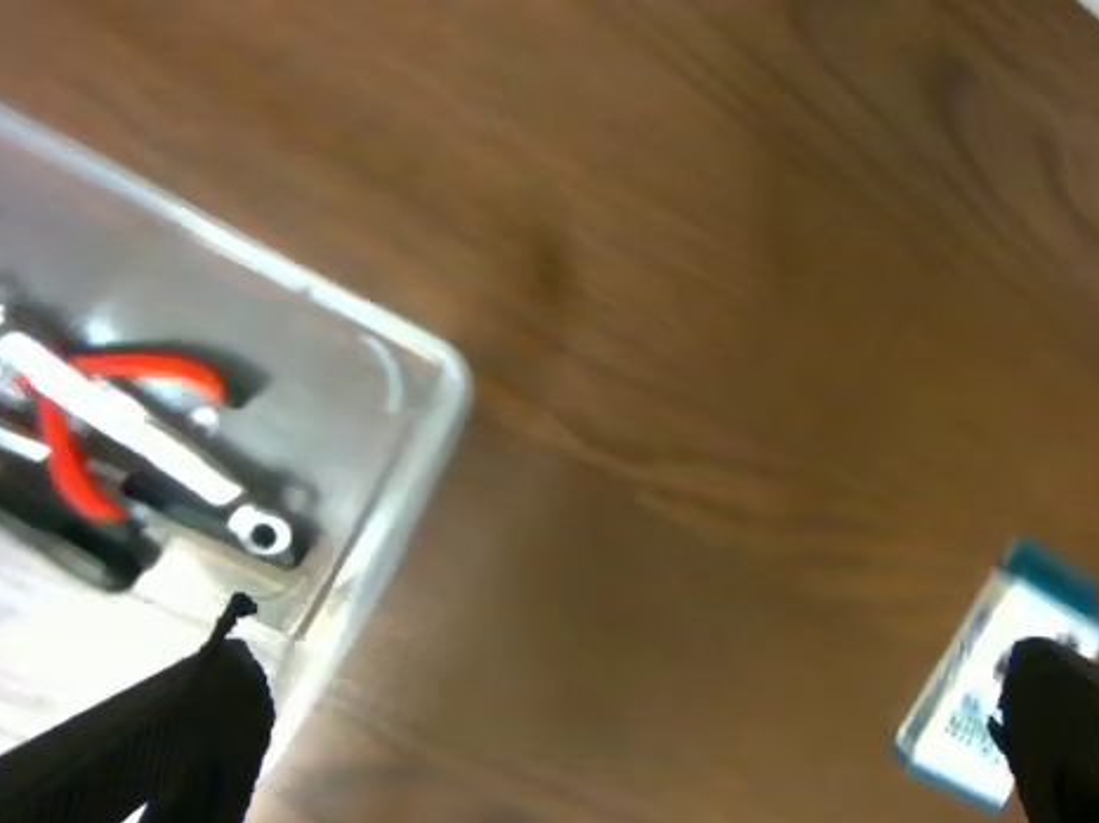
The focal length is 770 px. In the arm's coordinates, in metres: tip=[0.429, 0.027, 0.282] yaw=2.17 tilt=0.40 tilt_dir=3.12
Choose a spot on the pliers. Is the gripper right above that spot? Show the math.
Pliers: at (60, 453)
Where the gripper would land: (489, 430)
Offset right in the picture ≈ -0.183 m
Offset up in the picture ≈ -0.005 m
Picture right, in the arm's axes = (cos(yaw), sin(yaw)) = (cos(2.17), sin(2.17)) = (-0.564, 0.826)
Picture up, in the arm's axes = (-sin(yaw), cos(yaw)) = (-0.826, -0.564)
Move = offset right · picture right + offset up · picture up = -0.183 · (-0.564, 0.826) + (-0.005) · (-0.826, -0.564) = (0.107, -0.148) m
New position = tip + move = (0.429, 0.027) + (0.107, -0.148) = (0.536, -0.121) m
Length of the move = √(0.107² + (-0.148)²) = 0.183 m
Lined up (within 0.02 m)? 0.183 ≥ 0.02, so no
